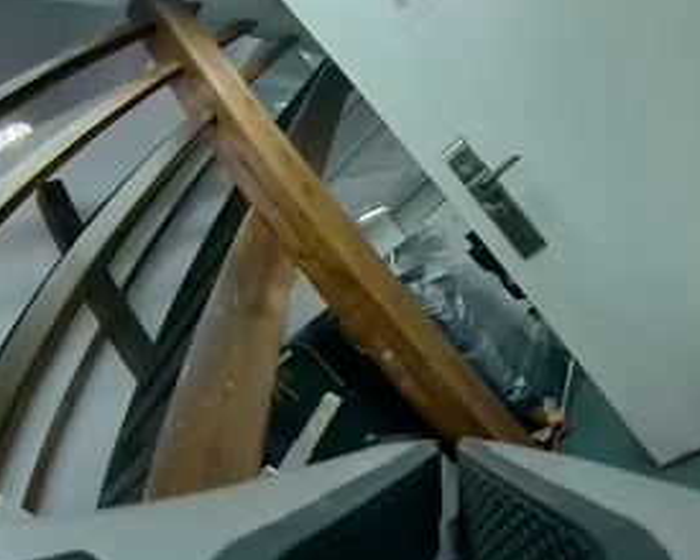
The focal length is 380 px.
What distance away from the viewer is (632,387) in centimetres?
84.9

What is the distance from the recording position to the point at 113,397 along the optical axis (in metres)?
1.847

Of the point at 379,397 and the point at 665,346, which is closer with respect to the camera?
the point at 665,346

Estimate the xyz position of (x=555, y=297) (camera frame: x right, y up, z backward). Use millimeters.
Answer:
(517, -50, -884)

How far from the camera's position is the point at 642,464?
96.8cm

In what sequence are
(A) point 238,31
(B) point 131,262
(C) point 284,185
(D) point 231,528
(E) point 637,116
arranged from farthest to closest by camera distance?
(B) point 131,262 > (A) point 238,31 > (C) point 284,185 > (E) point 637,116 > (D) point 231,528

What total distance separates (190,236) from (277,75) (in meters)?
1.915

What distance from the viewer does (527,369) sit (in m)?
1.580

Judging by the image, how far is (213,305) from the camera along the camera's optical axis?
3.004 feet

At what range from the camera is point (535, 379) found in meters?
1.566

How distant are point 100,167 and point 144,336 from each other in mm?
1159

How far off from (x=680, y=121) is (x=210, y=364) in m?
1.143

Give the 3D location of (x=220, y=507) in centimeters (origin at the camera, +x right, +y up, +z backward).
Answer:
(-2.8, -4.6, -7.5)

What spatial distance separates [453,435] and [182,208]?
2.428m

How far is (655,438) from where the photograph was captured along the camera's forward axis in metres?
0.858

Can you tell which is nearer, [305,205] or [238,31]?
[305,205]

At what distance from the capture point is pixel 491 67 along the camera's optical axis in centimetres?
76.8

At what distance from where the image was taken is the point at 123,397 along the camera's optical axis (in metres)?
1.882

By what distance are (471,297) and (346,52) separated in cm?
111.8

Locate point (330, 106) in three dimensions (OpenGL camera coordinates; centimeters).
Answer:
(-12.5, 90.4, -193.8)

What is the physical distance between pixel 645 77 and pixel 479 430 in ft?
3.321

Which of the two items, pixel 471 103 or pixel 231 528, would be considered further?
pixel 471 103

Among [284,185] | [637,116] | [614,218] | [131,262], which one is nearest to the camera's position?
[637,116]
